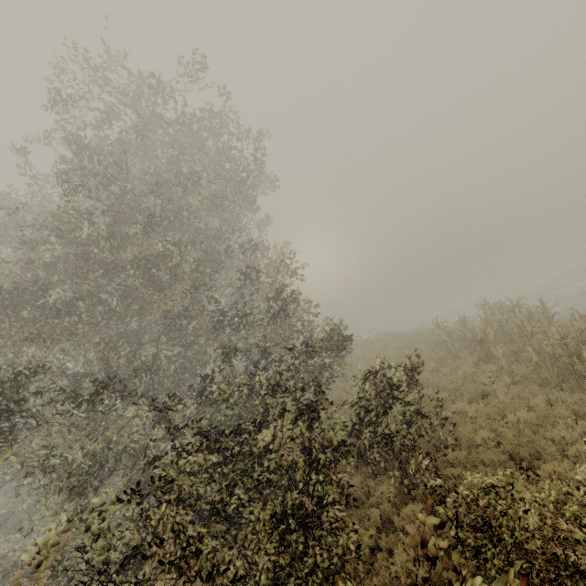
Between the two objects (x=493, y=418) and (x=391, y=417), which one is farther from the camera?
(x=493, y=418)

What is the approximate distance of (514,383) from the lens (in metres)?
10.7

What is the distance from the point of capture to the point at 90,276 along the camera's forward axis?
7.43 metres

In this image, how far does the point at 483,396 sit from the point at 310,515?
8605 mm

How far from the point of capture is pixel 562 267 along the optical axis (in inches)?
950

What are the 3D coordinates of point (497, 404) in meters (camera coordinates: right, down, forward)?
(6.56, 3.57, 9.40)

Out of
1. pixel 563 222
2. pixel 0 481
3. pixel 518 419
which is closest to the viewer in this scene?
pixel 518 419

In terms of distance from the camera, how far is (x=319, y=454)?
541 centimetres

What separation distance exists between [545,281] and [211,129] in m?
25.6

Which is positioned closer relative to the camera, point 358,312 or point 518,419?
point 518,419

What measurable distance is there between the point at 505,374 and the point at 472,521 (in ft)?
28.4

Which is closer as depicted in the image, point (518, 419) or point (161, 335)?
point (518, 419)

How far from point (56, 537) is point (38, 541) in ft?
0.40

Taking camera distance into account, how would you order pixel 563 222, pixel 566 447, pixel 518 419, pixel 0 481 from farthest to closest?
1. pixel 563 222
2. pixel 0 481
3. pixel 518 419
4. pixel 566 447

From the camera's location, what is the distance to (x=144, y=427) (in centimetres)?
734

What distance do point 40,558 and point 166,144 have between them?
1213 centimetres

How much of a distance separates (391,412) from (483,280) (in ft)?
113

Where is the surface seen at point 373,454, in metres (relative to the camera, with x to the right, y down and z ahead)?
(2.48, 5.01, 9.08)

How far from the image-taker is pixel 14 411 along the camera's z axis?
5.18 meters

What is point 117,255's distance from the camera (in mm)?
8477

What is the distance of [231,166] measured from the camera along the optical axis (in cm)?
1118

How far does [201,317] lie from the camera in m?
13.5

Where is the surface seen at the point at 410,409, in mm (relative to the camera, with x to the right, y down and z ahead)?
(3758, 3729, 9359)
